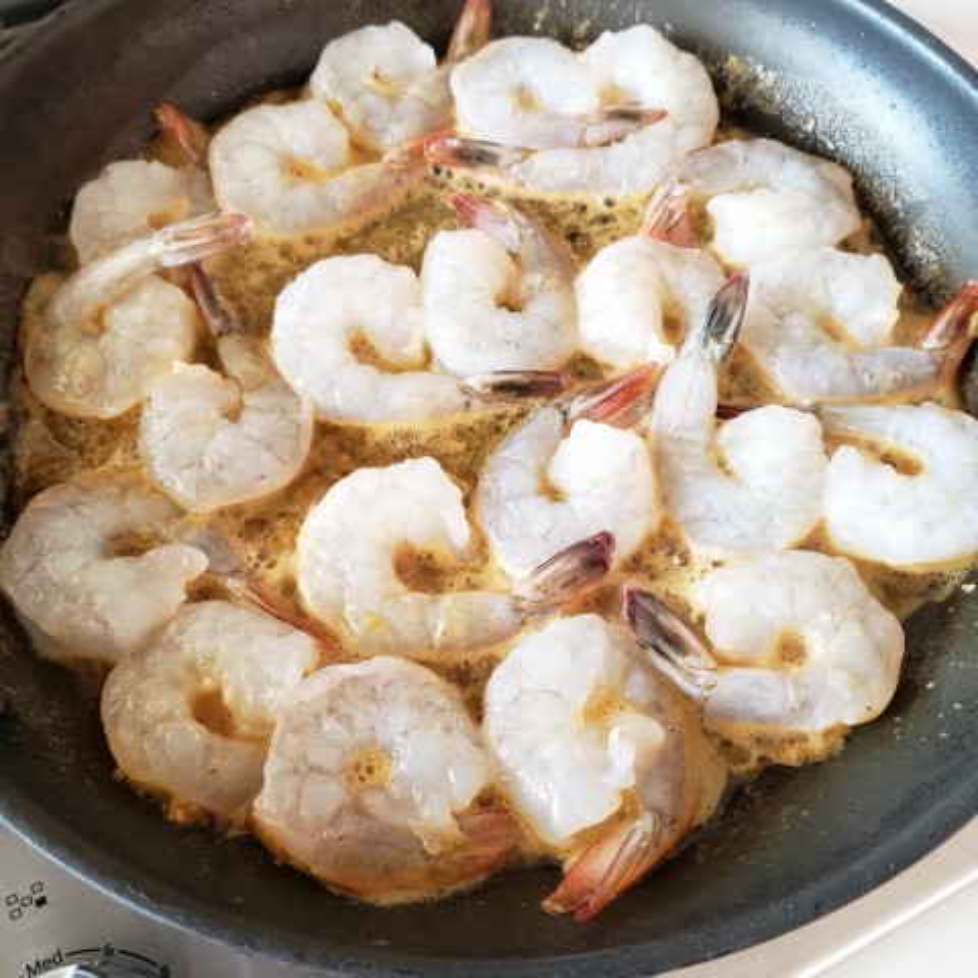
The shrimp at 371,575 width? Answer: Something like 4.5 cm.
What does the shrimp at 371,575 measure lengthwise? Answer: Maybe 6.9 cm.
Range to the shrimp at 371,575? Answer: I'd say 43.7 cm.
